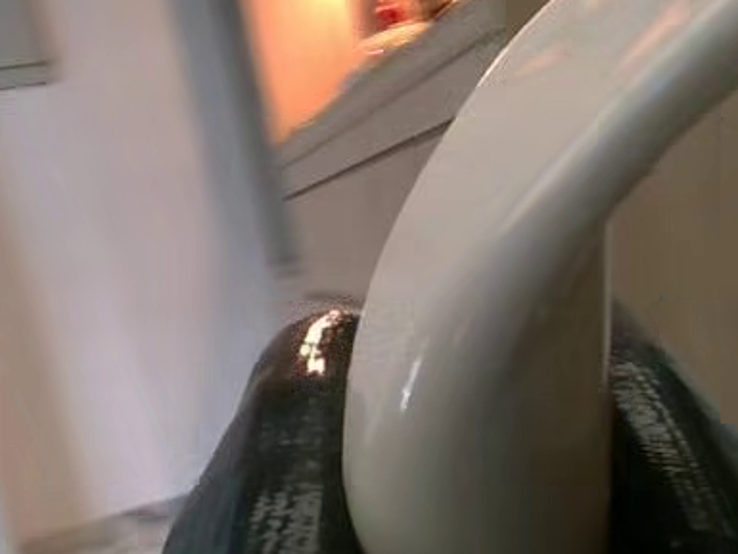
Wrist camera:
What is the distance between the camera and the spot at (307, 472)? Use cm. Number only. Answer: 6.1
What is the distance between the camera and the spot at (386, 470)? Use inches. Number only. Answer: 2.2
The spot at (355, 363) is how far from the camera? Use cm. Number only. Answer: 6.2
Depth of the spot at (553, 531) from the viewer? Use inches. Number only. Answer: 2.3
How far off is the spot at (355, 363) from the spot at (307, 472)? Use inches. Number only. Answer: 0.4
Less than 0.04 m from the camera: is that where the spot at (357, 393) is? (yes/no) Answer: no
